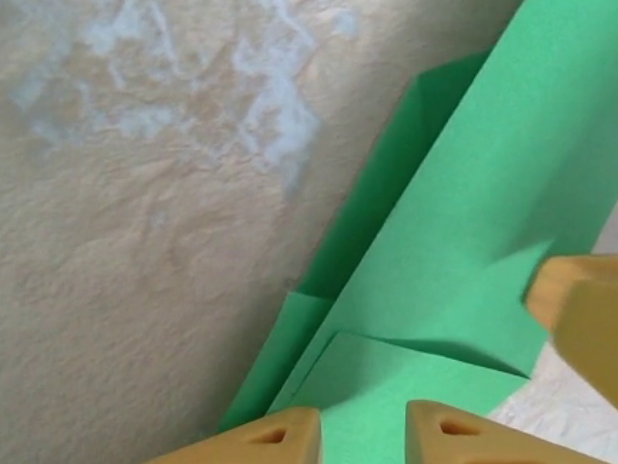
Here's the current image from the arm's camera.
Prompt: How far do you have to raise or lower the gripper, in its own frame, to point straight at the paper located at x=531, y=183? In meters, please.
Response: up 0.024 metres

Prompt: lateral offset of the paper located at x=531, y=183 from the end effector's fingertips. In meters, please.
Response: right 0.039 metres

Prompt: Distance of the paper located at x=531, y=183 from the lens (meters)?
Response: 0.127 metres

